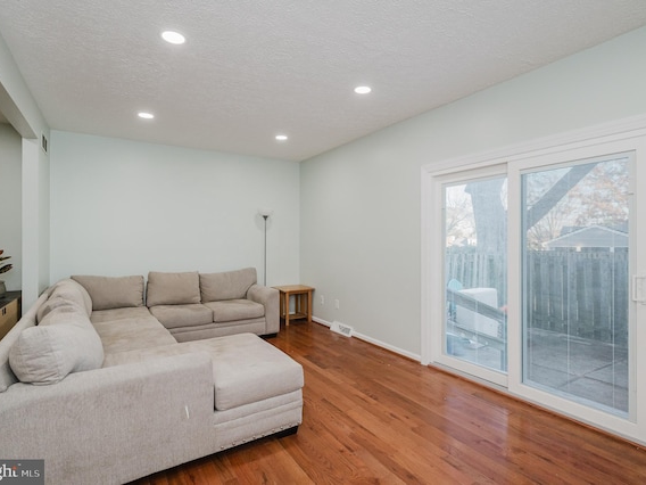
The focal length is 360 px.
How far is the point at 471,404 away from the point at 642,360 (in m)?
1.17

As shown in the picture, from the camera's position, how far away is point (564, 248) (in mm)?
2662

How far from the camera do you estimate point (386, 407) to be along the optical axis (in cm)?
281

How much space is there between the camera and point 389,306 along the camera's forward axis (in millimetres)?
4196

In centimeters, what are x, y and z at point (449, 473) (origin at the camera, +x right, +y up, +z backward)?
(72, -131, -202)

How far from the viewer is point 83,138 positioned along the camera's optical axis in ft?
14.9

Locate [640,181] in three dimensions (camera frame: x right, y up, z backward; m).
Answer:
(2.01, 0.38, -2.22)

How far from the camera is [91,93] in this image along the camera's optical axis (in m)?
3.26

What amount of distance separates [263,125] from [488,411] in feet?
11.7

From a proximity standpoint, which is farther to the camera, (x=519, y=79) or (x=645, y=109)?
(x=519, y=79)

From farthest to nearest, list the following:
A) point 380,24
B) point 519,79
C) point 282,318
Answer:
1. point 282,318
2. point 519,79
3. point 380,24

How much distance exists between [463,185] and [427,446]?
2.34 m

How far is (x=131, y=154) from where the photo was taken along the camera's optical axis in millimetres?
4801

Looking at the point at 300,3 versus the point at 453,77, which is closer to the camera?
the point at 300,3

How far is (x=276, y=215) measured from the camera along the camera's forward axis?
5887mm

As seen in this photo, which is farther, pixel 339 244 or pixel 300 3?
pixel 339 244

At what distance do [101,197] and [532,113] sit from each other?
16.0ft

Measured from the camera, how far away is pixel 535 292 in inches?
112

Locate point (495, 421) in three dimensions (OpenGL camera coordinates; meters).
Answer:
(1.25, -1.30, -2.56)

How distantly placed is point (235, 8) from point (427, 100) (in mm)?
1985

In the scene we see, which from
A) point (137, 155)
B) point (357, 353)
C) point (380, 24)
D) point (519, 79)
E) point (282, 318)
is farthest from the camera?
point (282, 318)

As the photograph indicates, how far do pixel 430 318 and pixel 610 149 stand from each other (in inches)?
82.7

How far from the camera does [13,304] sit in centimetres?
350
